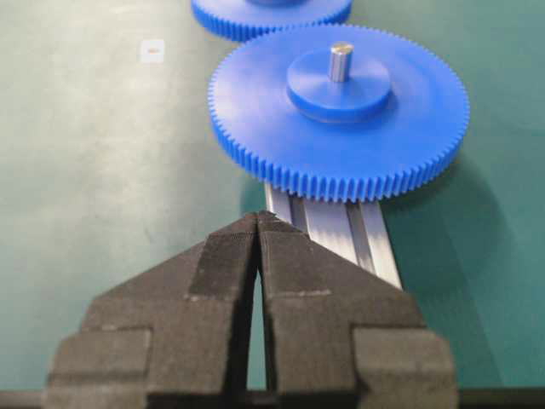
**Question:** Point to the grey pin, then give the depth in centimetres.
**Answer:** column 341, row 60, 30.7 cm

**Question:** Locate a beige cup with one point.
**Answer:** I can't spot any beige cup.

